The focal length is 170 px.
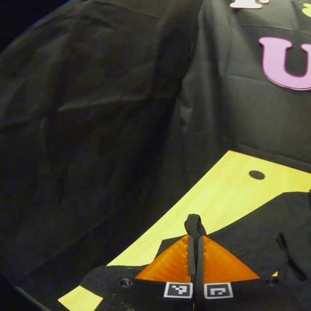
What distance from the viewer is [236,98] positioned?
0.65 m

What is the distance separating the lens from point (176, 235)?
24.9 centimetres

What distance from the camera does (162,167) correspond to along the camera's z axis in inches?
30.06

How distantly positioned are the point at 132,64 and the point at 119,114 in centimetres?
17.6

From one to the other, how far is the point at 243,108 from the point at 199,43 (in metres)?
0.46

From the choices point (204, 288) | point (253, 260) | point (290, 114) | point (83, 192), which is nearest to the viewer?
point (204, 288)

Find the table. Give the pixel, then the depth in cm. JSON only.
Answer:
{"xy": [230, 186], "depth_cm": 37.7}

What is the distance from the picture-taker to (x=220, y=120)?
29.66 inches

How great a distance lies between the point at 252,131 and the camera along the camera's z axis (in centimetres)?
65.5

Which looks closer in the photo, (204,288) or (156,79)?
(204,288)

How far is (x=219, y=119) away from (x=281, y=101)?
32.4 centimetres

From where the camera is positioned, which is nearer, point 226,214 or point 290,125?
point 226,214

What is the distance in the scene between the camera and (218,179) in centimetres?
41.3

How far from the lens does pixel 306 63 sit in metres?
0.35

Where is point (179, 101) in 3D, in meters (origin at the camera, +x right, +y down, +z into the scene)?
(0.103, -0.293, 0.746)

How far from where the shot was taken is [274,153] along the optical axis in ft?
1.99

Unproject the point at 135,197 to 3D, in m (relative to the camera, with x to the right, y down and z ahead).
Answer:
(-0.082, 0.178, 0.610)

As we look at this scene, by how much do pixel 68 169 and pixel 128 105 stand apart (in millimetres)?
259
